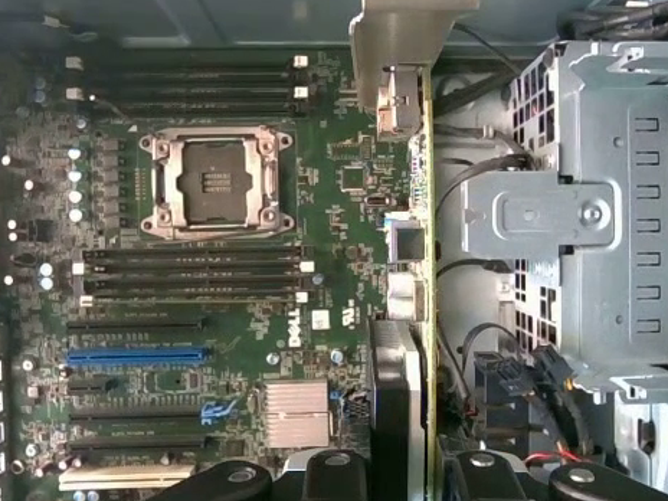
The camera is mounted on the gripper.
In the real scene, the motherboard seen at column 331, row 183 and the gpu seen at column 399, row 398 are separated by 275 millimetres, point to point.
Measured in 3D, the distance from the spot at pixel column 634, row 2 to the spot at pixel column 442, row 277 is 204 millimetres.
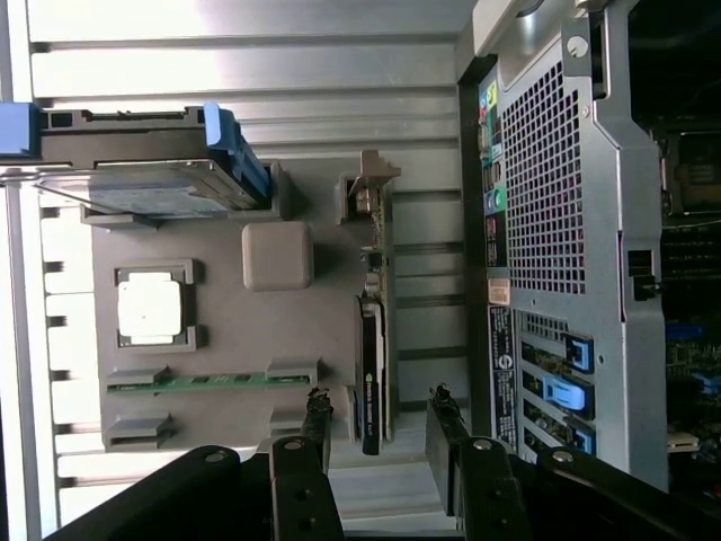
In the real scene, the gpu seen at column 372, row 372 and the spot at pixel column 97, row 337 are separated by 207 millimetres, point to point.
Measured in 3D, the distance from the spot at pixel column 39, row 426 to the spot at pixel column 59, row 321 is 79 millimetres.
